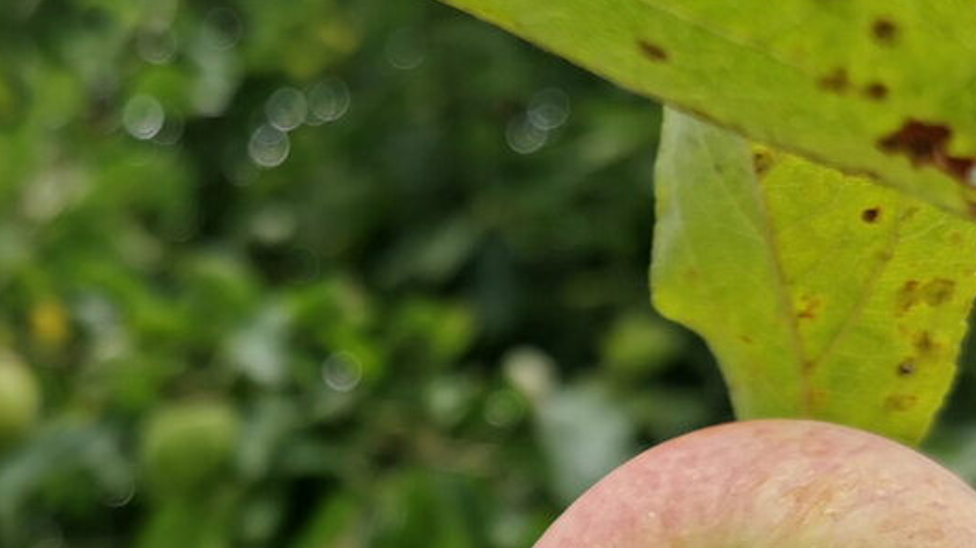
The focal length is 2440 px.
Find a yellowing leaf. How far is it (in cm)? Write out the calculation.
Position in the image: (812, 282)
Edges: (660, 178), (949, 378)
Apparent size = √((949 − 660)² + (378 − 178)²) = 351 px
Real size ≈ 3.8 cm
Depth = focal length × real size ÷ apparent size = 2440 × 3.8 ÷ 351 = 26.4 cm
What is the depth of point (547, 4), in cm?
19.8
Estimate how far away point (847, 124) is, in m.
0.19
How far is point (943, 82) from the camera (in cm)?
18.7
